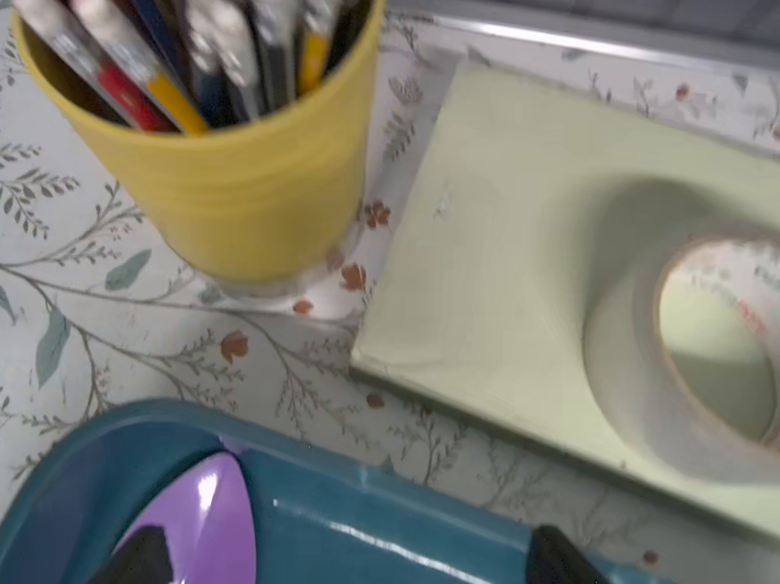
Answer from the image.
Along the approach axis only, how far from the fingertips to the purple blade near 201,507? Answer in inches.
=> 4
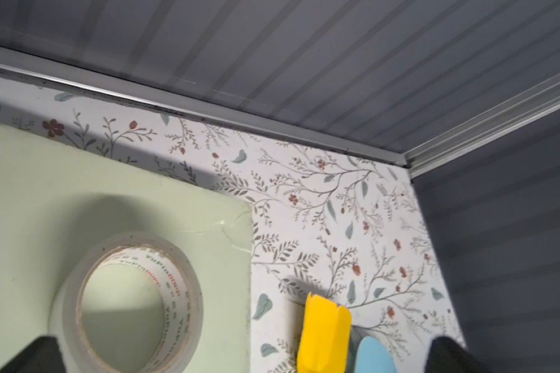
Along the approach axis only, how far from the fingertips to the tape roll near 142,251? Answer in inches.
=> 6
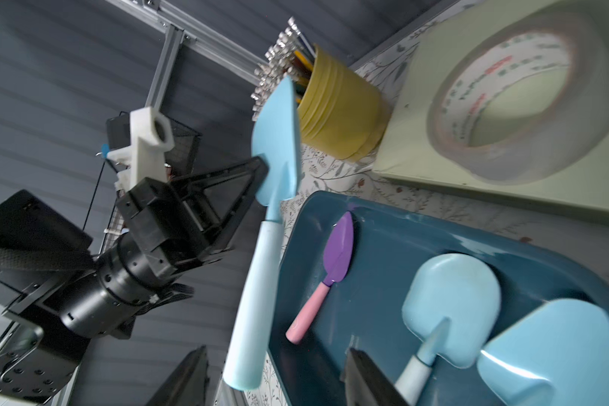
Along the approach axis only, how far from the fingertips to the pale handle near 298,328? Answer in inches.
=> 9
